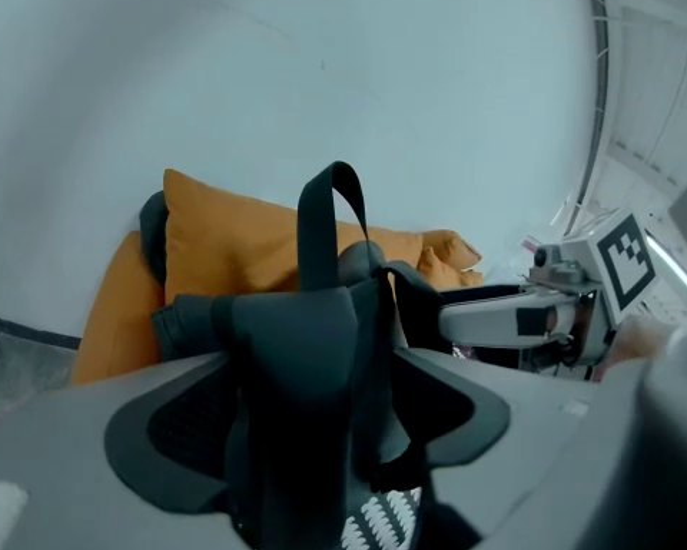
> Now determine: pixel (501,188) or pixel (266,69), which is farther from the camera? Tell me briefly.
Pixel (501,188) is deeper.
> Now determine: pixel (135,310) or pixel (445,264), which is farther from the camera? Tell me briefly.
Pixel (445,264) is deeper.
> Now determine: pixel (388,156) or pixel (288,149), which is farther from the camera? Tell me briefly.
Pixel (388,156) is deeper.
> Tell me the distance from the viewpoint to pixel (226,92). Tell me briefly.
I'd say 23.2 cm.
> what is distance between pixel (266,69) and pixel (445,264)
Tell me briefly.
approx 66.5 cm
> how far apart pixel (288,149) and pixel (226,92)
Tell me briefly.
Estimated: 14.4 cm.
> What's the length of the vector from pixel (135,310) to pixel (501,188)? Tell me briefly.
Looks like 123.9 cm.
